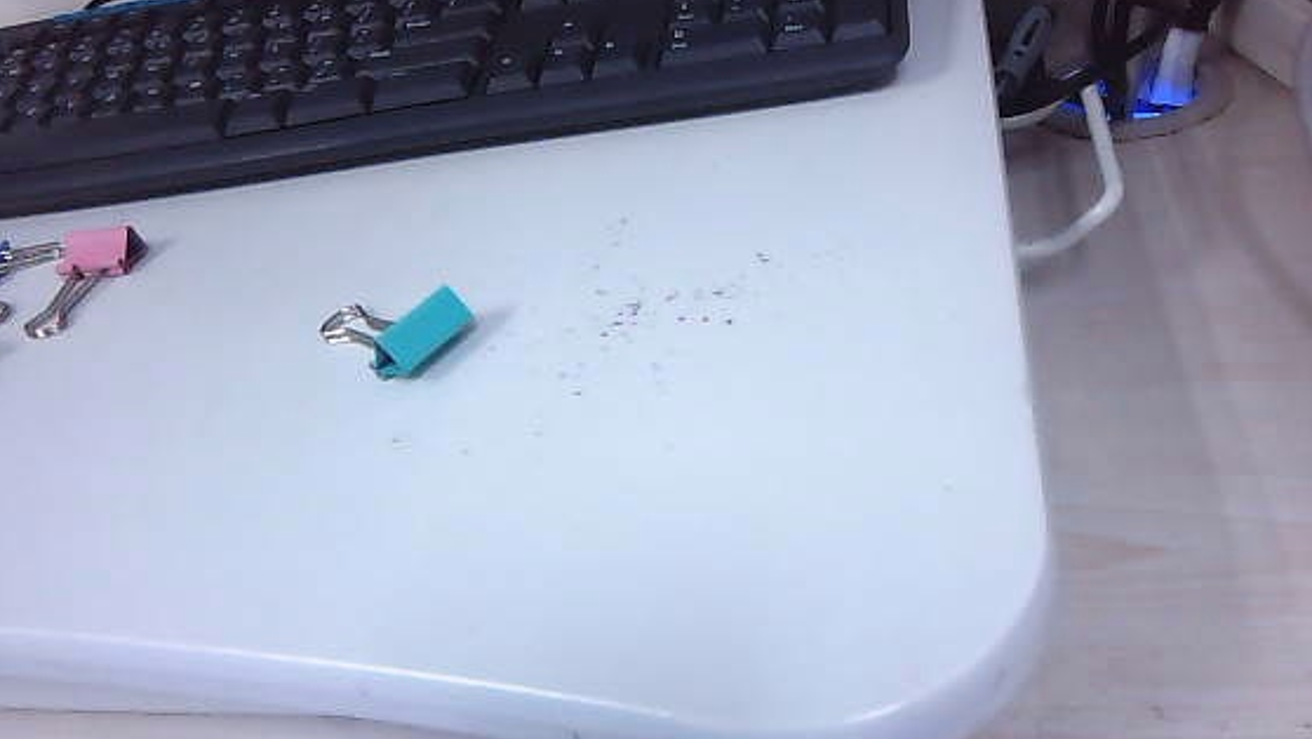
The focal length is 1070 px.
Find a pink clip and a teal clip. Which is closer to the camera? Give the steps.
Pink clip: at (102, 248), depth ≈ 36.4 cm
Teal clip: at (405, 342), depth ≈ 27.7 cm
Depths: 27.7 < 36.4
Answer: teal clip
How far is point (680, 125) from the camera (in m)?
0.364
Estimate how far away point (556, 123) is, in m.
0.369
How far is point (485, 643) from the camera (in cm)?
20.8
